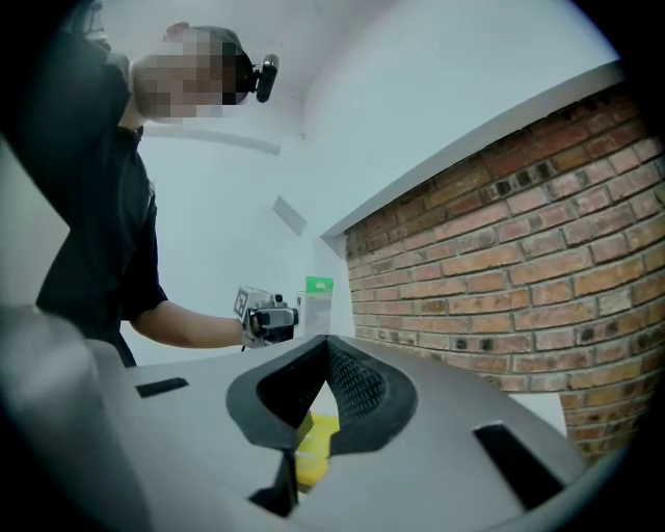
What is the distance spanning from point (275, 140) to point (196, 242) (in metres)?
0.930

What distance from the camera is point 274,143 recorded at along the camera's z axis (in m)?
0.965

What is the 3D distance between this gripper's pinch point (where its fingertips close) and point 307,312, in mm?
125

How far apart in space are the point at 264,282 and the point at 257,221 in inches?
13.91

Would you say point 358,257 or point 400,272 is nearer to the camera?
point 400,272

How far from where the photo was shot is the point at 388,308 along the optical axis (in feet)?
2.047

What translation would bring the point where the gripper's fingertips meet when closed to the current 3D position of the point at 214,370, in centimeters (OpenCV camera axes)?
(-3.9, -1.0, -6.0)

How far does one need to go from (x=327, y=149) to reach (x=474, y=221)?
32.79 inches

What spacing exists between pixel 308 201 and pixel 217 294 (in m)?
0.689

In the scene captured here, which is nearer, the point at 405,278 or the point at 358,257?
the point at 405,278

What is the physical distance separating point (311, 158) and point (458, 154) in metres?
0.946

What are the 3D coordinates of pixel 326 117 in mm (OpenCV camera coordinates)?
(-25, -987, 846)

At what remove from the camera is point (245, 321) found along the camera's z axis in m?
0.278

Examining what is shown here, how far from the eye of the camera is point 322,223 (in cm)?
81.2

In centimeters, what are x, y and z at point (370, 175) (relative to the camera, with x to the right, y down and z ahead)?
(14.9, -32.4, 53.0)

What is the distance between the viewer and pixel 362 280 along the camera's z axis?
0.770m

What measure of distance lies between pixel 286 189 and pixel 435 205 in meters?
0.742

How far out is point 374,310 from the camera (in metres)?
0.686

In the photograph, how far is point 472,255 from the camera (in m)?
0.366

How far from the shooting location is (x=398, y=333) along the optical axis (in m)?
0.568

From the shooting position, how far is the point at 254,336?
27.4cm

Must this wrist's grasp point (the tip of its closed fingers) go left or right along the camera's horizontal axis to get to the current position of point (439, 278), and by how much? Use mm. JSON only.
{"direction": "right", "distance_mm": 366}

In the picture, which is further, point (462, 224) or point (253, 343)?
point (462, 224)

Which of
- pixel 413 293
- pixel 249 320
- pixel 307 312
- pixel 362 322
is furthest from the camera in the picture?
pixel 362 322

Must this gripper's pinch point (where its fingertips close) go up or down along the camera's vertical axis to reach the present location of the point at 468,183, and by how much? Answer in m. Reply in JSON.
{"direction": "up", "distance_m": 0.297}

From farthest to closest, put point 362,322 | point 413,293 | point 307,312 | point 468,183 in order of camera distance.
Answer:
point 362,322
point 413,293
point 468,183
point 307,312

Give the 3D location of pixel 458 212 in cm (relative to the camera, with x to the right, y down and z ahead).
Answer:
(40.2, -15.5, 39.8)
